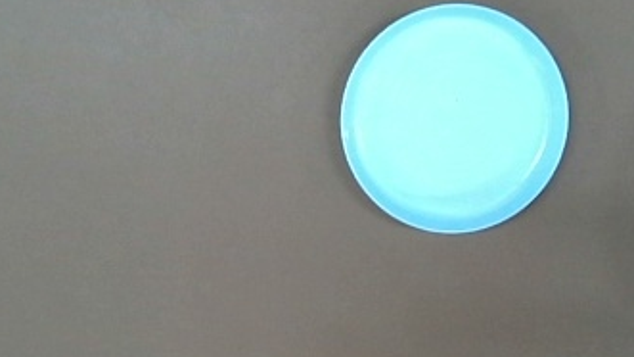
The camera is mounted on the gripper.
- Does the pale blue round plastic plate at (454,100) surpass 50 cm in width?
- no
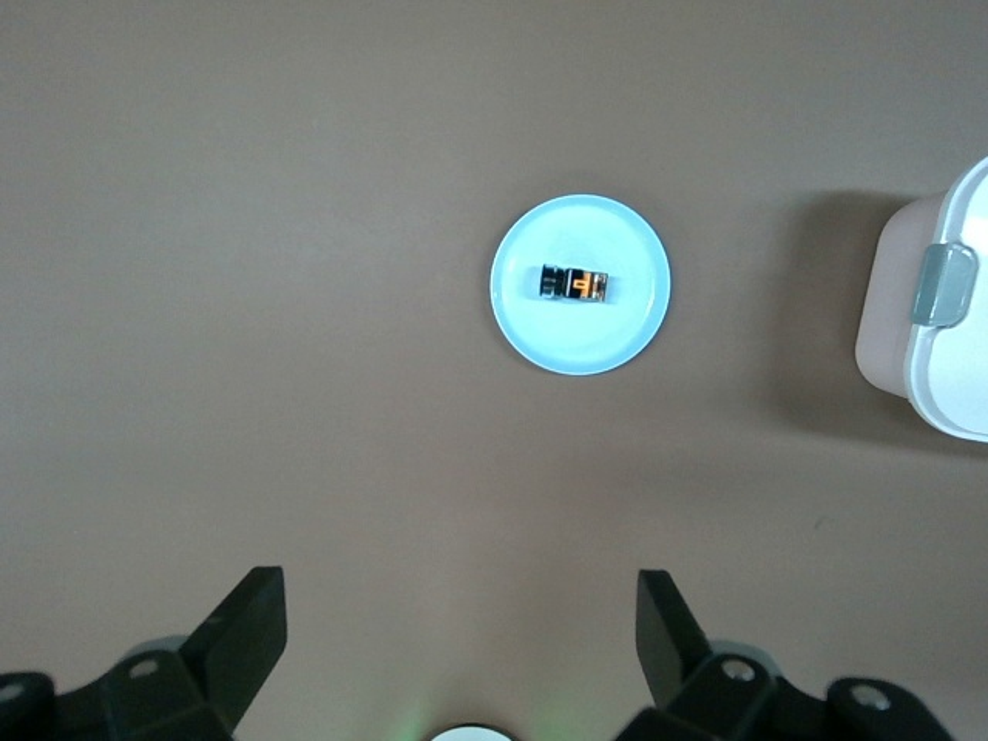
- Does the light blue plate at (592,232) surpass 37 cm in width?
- no
